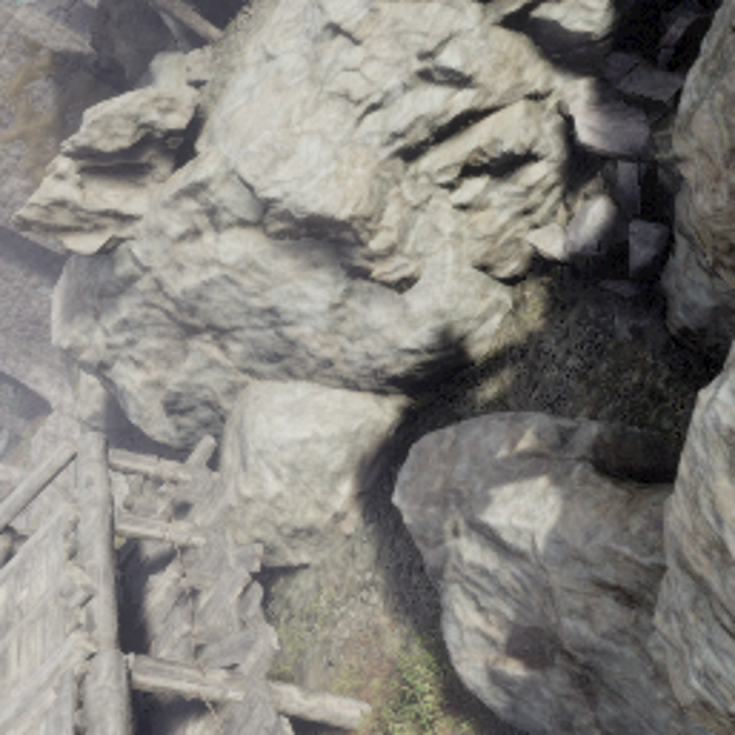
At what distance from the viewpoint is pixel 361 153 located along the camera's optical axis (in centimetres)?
1538

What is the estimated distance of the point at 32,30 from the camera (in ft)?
100

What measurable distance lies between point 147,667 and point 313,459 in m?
4.59

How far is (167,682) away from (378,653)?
3.52 metres

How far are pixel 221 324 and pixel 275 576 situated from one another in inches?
202

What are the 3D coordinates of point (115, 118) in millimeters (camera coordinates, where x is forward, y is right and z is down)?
(16742, -4591, -4654)

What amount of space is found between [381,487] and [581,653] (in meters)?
7.99

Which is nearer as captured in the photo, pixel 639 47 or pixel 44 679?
pixel 44 679

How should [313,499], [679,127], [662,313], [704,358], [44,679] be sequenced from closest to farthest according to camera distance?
1. [679,127]
2. [704,358]
3. [662,313]
4. [44,679]
5. [313,499]

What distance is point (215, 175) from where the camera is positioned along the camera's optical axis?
16.4m

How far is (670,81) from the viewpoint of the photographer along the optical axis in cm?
1258

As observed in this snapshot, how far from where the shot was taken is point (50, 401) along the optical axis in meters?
33.7

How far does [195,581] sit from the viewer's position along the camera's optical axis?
56.4 ft

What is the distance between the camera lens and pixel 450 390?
1689 cm

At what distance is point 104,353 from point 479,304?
9347 mm

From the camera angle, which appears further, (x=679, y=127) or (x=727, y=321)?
(x=727, y=321)

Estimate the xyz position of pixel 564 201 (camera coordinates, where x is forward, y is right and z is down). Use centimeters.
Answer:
(1515, 339, -288)

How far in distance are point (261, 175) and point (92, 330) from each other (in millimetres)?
7351

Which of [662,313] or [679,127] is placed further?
[662,313]

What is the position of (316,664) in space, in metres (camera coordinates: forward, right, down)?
(17.45, -0.80, 5.00)

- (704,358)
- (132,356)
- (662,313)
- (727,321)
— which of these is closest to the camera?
(727,321)

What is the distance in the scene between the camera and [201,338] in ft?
62.2

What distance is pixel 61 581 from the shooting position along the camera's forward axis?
15.4 metres
